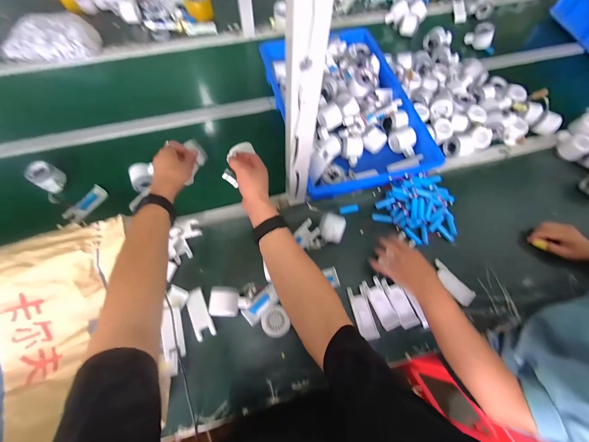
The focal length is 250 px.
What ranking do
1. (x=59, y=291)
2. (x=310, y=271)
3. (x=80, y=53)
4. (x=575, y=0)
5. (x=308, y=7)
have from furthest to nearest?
(x=575, y=0) > (x=80, y=53) > (x=59, y=291) > (x=310, y=271) > (x=308, y=7)

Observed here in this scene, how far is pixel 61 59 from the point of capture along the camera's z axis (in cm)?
83.1

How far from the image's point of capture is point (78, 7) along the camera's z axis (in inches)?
37.45

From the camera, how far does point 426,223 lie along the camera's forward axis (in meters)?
0.626

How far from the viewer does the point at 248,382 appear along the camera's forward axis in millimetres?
509

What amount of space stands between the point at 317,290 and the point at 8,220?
117.0 centimetres

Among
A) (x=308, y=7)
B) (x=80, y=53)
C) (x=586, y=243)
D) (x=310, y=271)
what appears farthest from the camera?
(x=80, y=53)

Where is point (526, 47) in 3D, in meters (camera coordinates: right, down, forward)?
(1.132, -0.847, 1.205)

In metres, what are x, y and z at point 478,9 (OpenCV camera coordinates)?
(0.762, -0.875, 1.021)

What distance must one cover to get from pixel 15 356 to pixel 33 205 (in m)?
0.733

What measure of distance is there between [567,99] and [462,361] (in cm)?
129.9

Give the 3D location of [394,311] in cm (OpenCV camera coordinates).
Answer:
(22.3, 20.3, 55.3)

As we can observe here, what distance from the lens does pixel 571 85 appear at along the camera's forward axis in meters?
1.018

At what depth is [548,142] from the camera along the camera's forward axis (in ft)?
2.473

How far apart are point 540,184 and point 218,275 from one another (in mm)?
975

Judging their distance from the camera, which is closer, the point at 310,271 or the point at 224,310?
the point at 310,271

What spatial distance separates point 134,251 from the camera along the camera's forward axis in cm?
35.3

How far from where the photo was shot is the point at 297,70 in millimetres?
296

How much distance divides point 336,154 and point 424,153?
0.805ft

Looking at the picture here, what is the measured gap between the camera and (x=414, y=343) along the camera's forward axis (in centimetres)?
53.4

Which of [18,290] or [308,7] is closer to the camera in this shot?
[308,7]

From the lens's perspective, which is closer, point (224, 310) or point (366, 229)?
point (224, 310)

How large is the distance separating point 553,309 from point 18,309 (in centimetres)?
108.4
